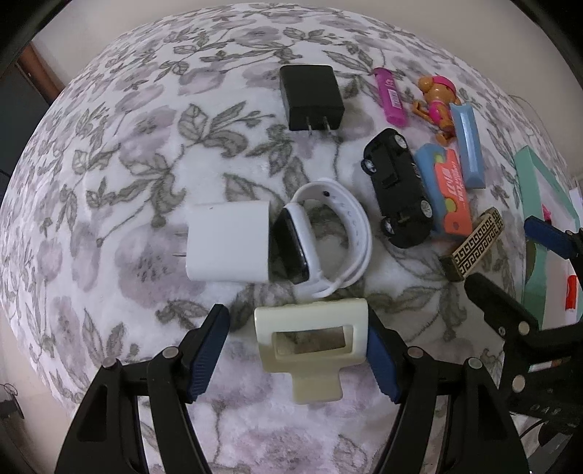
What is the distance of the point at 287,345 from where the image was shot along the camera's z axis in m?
0.117

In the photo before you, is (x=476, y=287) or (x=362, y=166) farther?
(x=362, y=166)

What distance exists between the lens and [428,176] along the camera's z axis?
0.124 meters

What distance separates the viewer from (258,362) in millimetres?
116

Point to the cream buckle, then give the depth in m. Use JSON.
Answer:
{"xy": [309, 345], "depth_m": 0.119}

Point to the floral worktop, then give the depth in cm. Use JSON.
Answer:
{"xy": [128, 182], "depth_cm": 13.8}

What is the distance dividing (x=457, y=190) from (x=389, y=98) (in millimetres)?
98

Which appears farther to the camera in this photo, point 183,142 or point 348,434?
point 183,142

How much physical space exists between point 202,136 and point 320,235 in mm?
116

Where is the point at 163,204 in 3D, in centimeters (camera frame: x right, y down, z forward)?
(-8.8, -3.2, 13.4)

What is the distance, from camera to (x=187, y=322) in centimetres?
12.0

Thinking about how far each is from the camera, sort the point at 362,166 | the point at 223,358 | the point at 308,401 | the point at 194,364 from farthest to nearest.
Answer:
the point at 362,166 > the point at 223,358 > the point at 308,401 > the point at 194,364

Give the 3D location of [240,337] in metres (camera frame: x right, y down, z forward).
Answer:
(-0.029, 0.050, 0.119)

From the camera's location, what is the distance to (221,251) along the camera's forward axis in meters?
0.103

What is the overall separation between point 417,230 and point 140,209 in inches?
7.10

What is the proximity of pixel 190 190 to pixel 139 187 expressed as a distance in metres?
0.049

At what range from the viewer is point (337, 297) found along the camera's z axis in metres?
0.125

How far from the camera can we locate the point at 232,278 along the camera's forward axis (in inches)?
4.09

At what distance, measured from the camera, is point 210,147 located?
0.143m

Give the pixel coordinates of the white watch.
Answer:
(321, 237)
